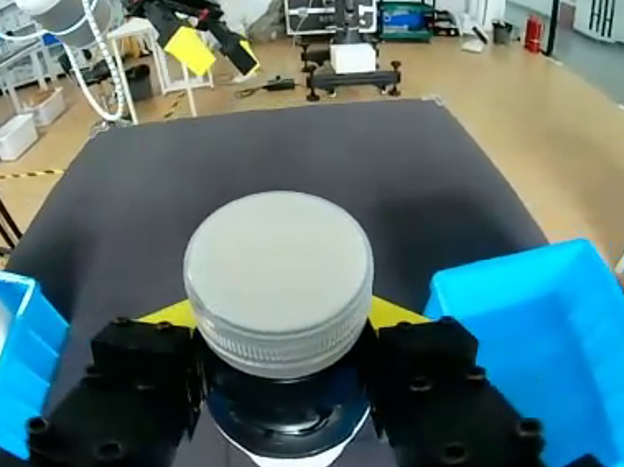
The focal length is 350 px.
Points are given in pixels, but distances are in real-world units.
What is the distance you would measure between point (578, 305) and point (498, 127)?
7.008 feet

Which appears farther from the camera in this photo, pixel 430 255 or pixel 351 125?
pixel 351 125

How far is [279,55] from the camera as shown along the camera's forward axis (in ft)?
9.833

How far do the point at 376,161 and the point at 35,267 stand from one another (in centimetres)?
48.0

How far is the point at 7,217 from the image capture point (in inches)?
41.03

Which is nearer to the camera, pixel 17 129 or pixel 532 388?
pixel 532 388

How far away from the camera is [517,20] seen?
132.49 inches

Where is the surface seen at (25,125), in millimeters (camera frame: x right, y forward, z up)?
(-2225, 1925, 718)

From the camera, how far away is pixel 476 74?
2.589m

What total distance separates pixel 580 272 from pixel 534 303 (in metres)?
0.056

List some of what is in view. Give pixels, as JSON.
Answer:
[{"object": "cap", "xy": [279, 280]}]

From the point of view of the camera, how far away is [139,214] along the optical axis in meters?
0.407

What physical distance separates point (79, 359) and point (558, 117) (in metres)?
2.945

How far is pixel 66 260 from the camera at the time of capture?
0.348 metres

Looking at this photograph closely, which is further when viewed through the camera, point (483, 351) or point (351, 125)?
point (351, 125)

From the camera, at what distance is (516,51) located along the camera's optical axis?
3.075 meters

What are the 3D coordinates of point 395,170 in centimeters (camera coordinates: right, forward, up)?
(11.3, 45.4, 8.3)

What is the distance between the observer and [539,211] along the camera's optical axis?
1.465 metres
